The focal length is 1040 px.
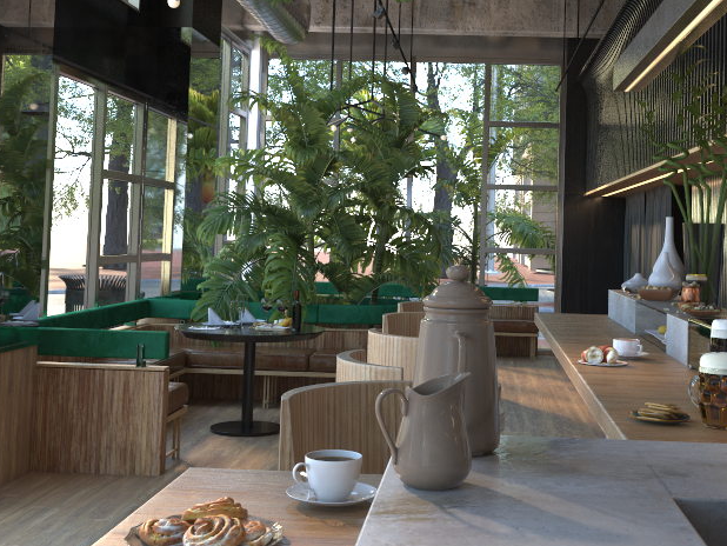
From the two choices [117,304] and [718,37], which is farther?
[117,304]

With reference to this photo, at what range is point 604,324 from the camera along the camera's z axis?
17.2 feet

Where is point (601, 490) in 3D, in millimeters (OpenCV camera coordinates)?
(260, 235, 1144)

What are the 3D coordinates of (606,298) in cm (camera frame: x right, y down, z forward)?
(305, 32, 1299)

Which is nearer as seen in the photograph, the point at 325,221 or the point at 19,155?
the point at 19,155

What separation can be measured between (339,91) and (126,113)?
2.28 m

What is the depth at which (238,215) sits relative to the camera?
31.2ft

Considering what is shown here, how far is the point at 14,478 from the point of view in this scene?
6324 millimetres

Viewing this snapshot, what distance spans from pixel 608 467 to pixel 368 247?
26.8 feet

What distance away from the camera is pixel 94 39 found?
25.9 feet

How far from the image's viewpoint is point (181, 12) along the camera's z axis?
938cm

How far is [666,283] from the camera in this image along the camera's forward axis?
4808 mm

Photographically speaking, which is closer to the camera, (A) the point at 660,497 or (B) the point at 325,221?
(A) the point at 660,497

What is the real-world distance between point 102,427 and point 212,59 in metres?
4.71

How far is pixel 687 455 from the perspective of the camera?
133 centimetres

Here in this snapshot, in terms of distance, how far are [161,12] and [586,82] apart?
5591mm

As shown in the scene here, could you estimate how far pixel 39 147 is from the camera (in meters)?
6.36

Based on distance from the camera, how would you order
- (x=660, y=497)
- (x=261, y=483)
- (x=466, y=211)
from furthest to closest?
1. (x=466, y=211)
2. (x=261, y=483)
3. (x=660, y=497)

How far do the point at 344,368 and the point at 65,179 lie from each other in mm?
5471

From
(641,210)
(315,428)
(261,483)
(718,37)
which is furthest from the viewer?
(641,210)

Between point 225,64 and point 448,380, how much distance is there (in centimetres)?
1160

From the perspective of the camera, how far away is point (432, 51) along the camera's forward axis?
1326 cm

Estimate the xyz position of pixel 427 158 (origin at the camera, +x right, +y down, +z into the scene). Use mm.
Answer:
(828, -1484, 13409)
